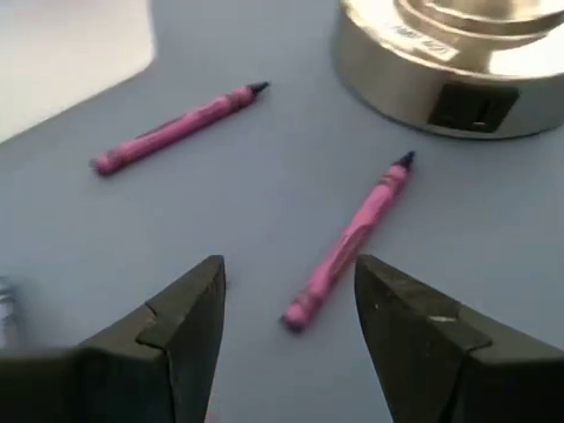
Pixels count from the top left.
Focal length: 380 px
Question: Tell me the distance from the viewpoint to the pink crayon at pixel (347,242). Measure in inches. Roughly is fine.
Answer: 6

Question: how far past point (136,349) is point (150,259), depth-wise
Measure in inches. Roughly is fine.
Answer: 3

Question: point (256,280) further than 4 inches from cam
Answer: Yes

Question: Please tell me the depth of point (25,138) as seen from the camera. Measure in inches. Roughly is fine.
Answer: 7

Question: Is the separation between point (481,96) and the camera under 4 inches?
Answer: No

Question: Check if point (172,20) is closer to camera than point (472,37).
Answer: No

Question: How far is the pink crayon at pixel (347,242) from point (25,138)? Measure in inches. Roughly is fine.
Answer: 6

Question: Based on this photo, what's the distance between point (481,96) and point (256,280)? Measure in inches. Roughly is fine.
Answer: 5

